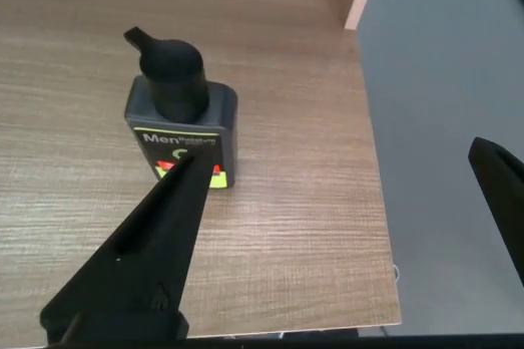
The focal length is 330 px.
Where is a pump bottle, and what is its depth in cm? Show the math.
Pixel: (180, 114)
Edge pixels: (125, 107), (236, 107)
Apparent size = 236 - 125 = 111 px
True size ≈ 6.2 cm
Depth = focal length · true size / apparent size = 330 · 6.2 / 111 = 18.4 cm
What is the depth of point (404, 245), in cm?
101.4
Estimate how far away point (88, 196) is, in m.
0.26
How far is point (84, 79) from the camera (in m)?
0.30
